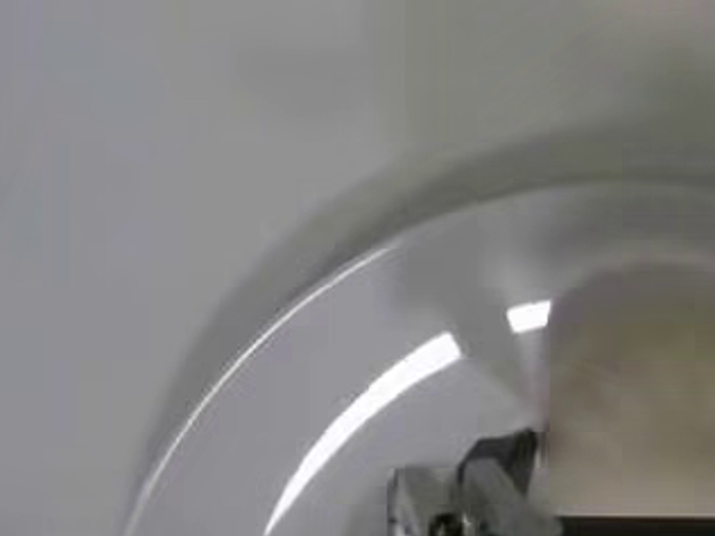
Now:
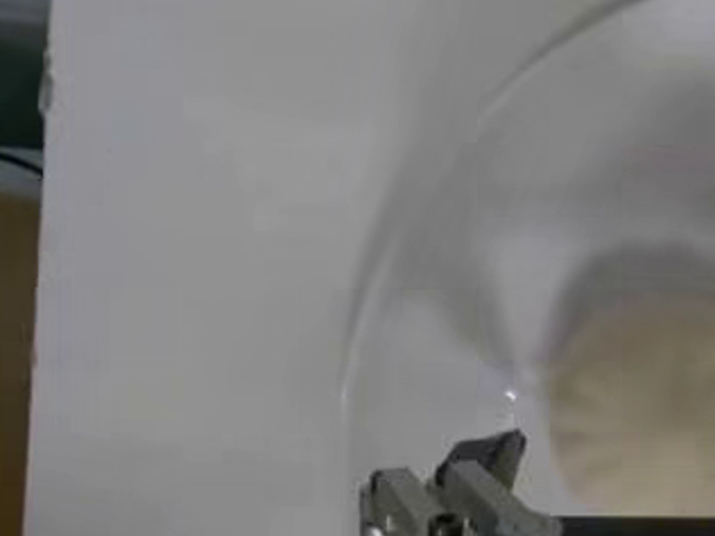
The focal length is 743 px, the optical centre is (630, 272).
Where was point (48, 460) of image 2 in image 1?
out of view
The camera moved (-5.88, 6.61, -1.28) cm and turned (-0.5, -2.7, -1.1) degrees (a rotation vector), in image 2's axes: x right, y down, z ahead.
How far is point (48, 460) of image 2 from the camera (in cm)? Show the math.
In image 1: out of view, so can't triangulate
Depth ≈ 25.0 cm
